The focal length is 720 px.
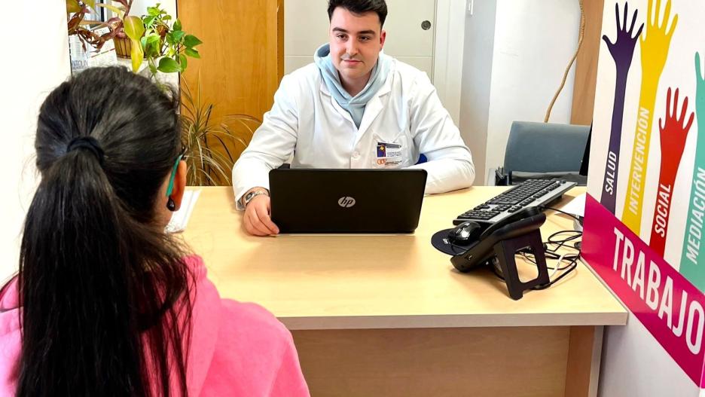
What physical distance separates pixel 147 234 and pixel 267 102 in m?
2.48

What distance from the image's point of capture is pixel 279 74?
3.70m

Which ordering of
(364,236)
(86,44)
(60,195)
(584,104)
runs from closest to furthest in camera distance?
(60,195)
(364,236)
(86,44)
(584,104)

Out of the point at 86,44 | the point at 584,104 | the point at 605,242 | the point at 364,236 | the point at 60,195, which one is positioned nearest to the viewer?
the point at 60,195

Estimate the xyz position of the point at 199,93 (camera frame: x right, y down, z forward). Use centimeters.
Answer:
(-69, -47, 322)

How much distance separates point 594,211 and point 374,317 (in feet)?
1.88

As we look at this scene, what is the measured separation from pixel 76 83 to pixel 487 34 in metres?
3.30

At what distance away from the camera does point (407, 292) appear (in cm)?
152

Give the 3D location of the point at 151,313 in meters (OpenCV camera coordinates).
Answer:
(-0.23, 0.13, 0.83)

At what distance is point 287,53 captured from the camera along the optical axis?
441 centimetres

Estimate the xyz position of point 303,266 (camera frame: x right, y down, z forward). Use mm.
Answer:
(-112, 156, 1647)

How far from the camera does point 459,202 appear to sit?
2.15m

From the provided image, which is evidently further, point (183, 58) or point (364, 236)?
point (183, 58)

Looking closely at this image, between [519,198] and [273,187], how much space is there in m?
0.74

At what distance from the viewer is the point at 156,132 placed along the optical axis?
2.85ft

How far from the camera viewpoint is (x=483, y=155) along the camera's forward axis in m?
4.07

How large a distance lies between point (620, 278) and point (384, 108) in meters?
1.28

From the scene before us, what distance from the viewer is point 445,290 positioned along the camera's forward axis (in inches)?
60.4

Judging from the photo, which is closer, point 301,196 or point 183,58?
point 301,196

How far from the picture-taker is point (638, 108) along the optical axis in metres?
1.37

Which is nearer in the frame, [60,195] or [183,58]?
[60,195]

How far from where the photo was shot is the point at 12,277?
0.87 meters

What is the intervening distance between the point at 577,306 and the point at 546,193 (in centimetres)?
67
